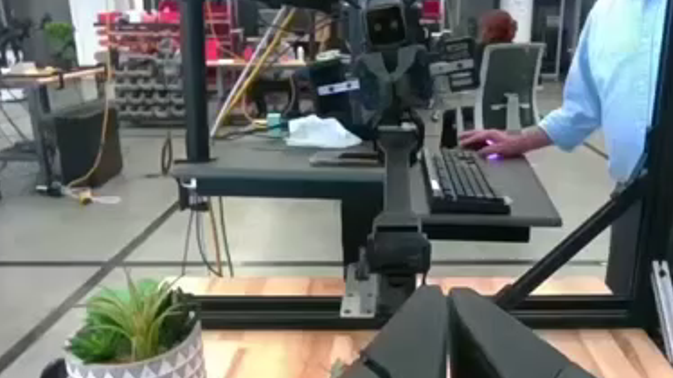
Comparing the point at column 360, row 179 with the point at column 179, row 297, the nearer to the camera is the point at column 179, row 297.
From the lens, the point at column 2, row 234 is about 380.7 cm away.
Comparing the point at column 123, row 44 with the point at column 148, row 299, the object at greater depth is the point at column 123, row 44.
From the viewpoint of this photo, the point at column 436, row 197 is 115.3 cm away.
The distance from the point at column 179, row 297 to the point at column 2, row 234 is 370.6 cm.
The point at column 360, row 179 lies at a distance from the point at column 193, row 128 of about 38.4 cm.
